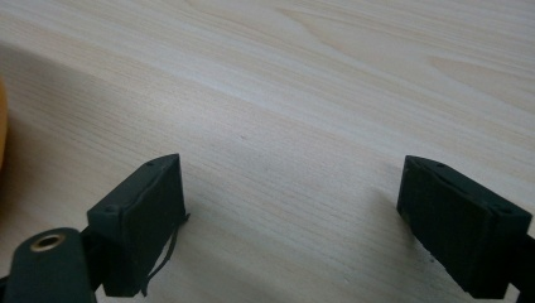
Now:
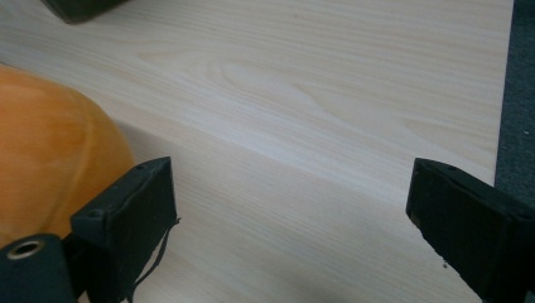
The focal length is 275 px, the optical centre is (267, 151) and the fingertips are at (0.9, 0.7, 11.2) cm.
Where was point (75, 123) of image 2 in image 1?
out of view
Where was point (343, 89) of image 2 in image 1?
[346, 17]
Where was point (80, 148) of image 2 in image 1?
out of view
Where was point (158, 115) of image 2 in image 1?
[78, 40]
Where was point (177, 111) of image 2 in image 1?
[110, 37]
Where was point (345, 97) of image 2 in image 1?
[348, 28]
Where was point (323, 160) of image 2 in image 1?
[320, 105]
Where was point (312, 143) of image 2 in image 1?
[304, 82]
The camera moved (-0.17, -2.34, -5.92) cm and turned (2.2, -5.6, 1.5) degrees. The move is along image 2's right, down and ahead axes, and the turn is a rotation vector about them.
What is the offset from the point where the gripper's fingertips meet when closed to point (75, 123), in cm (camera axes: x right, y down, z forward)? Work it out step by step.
Match in image 1: out of view, so can't triangulate
Depth: about 12.4 cm
Right of the camera = (x - centre x) * depth / focal length = (75 - 267) * 12.4 / 275 = -8.7 cm
Down from the camera = (y - centre y) * depth / focal length = (123 - 151) * 12.4 / 275 = -1.3 cm
From the fingertips = (right, down, depth) - fingertips = (-8.7, -1.3, 12.4) - (0.9, 0.7, 11.2) = (-9.6, -2.0, 1.2) cm
Is that point where the fingertips would close? no
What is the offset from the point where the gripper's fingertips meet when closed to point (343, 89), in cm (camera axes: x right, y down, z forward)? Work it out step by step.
Match in image 1: (346, 17)
Lens distortion: small
Corrected for the turn = (346, 17) rotated by (-2.2, 5.6, -1.5) degrees = (371, 23)
Shift in y = 23 - 89 = -66 px
Pixels from centre = 23 - 151 = -128 px
Depth = (focal length * move down - pixels from centre * move ahead) / shift = (275 * (-2.34) - (-128) * (-5.92)) / (-66) = (-643.5 - 757.76) / (-66) = -1401.26 / (-66) = 21.2 cm
Right of the camera = (x - centre x) * depth / focal length = (343 - 267) * 21.2 / 275 = 5.9 cm
Down from the camera = (y - centre y) * depth / focal length = (89 - 151) * 21.2 / 275 = -4.8 cm
From the fingertips = (right, down, depth) - fingertips = (5.9, -4.8, 21.2) - (0.9, 0.7, 11.2) = (5.0, -5.5, 10.0) cm
Is that point where the fingertips would close? no
